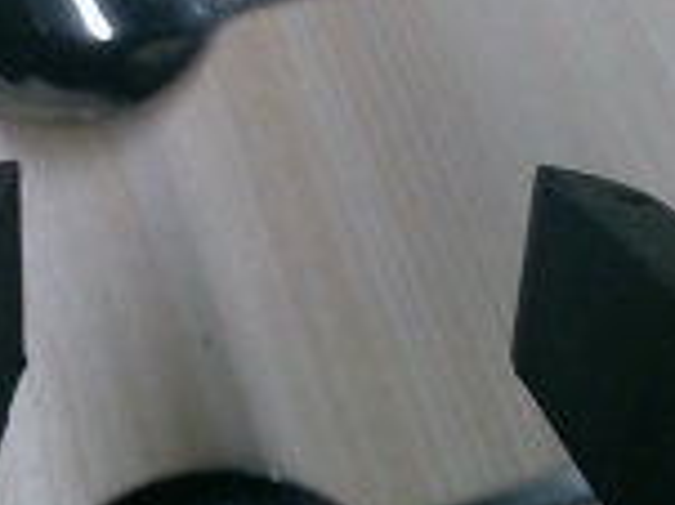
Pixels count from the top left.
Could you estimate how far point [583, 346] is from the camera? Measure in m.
Roughly 0.095 m.
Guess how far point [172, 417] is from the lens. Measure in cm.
Roughly 15.6 cm.
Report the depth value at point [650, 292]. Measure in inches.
Roughly 3.3 in.
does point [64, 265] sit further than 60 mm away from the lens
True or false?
True.
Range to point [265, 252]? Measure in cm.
Roughly 16.1 cm.
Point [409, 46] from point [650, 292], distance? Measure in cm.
Roughly 9.4 cm.
